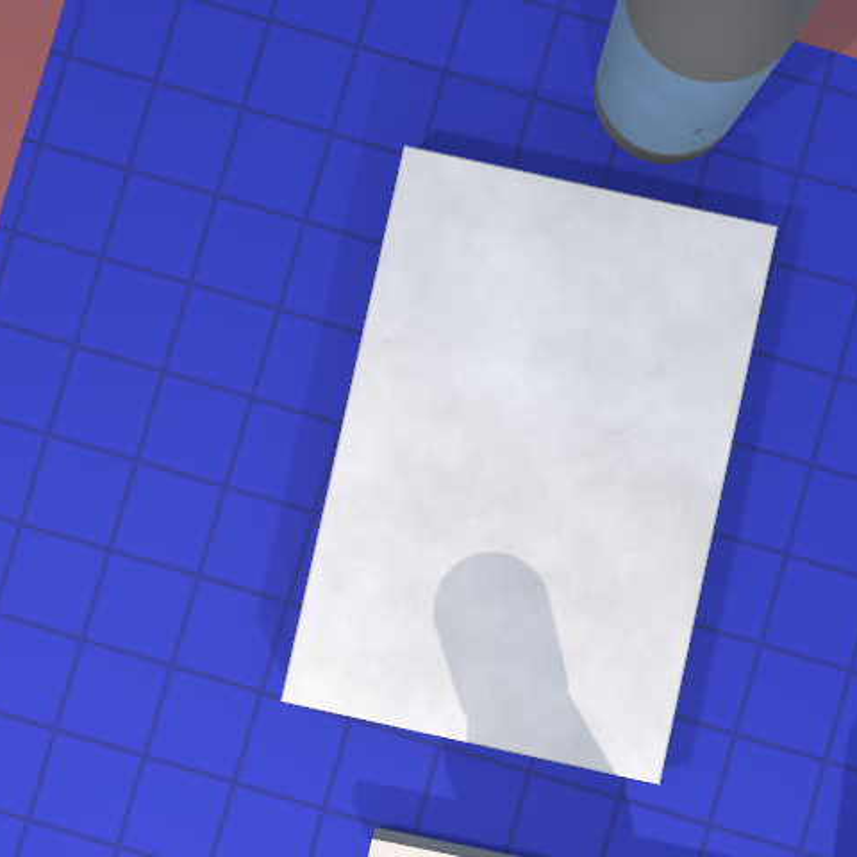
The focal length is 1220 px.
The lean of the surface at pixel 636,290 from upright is 90°.
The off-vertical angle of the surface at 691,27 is 25°.
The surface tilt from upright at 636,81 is 0°.
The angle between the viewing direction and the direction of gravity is 3°.
